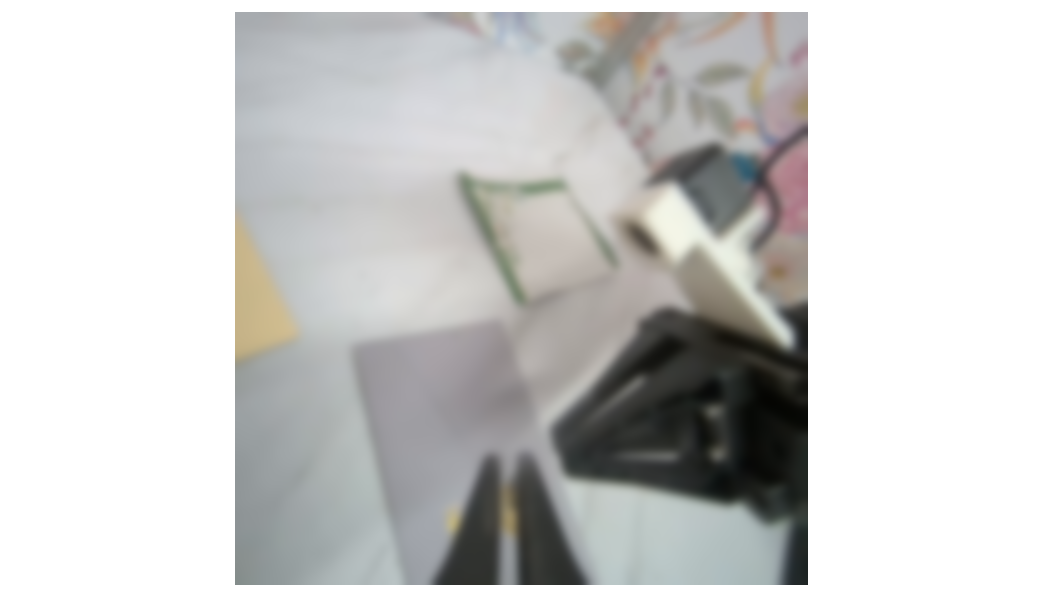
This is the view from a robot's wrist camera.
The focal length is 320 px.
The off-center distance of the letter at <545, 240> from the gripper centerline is 0.04 metres right.
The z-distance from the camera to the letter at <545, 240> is 0.33 metres.
